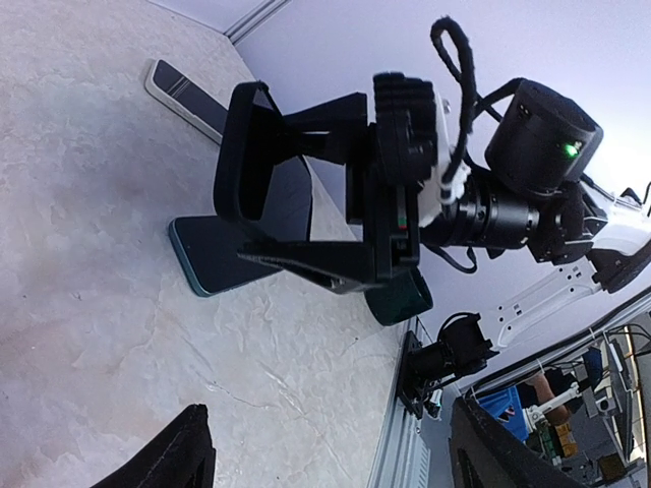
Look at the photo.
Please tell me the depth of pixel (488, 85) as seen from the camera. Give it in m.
I'd estimate 0.614 m.

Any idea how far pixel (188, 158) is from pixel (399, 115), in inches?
Looks like 11.2 in.

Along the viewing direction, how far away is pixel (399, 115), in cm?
Close to 12.8 cm.

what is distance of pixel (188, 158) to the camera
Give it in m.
It's roughly 0.351 m from the lens.

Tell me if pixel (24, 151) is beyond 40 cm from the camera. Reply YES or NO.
NO

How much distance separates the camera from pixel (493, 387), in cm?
Depth: 75.6 cm.

